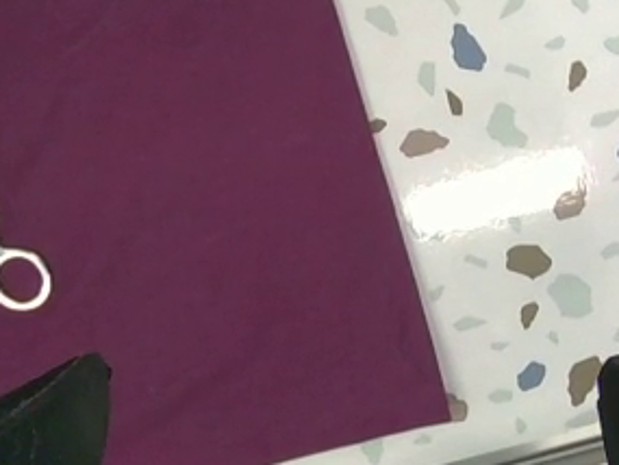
> 80 centimeters — is the surface at column 90, row 290 closer than that to the camera? Reply YES or NO.
YES
> Quick check: how far is the surface at column 233, row 16 from the surface at column 452, row 179? No need to be exact. Reply in plain English.
Between the surface at column 233, row 16 and the surface at column 452, row 179, the distance is 12 centimeters.
> Compute the depth of the surface at column 205, row 272 in camera coordinates. No need to be exact. Reply in plain English.
The depth of the surface at column 205, row 272 is 39 centimeters.
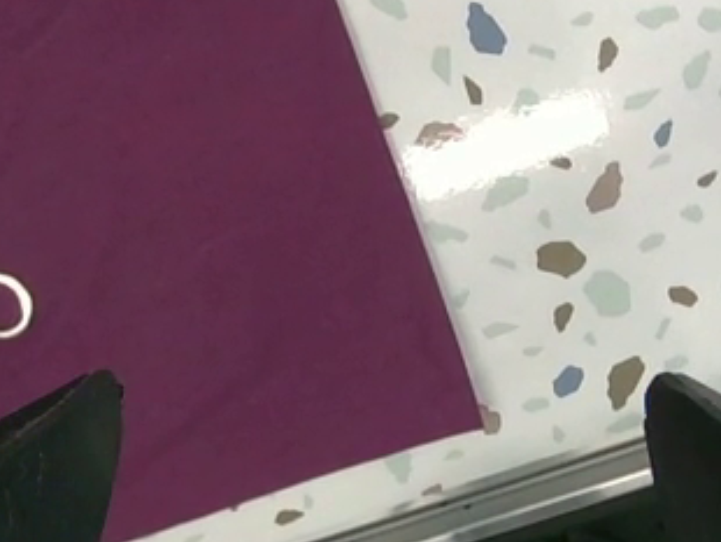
> 20 centimeters — is the surface at column 452, row 22 closer than that to the camera? Reply YES or NO.
NO
> Quick check: how far is the surface at column 396, row 277 from the surface at column 661, row 182? No need to be exact. Reply in plain English.
Between the surface at column 396, row 277 and the surface at column 661, row 182, the distance is 12 centimeters.
> Compute the depth of the surface at column 661, row 182 in camera coordinates. No need to be exact. Reply in plain English.
The depth of the surface at column 661, row 182 is 37 centimeters.
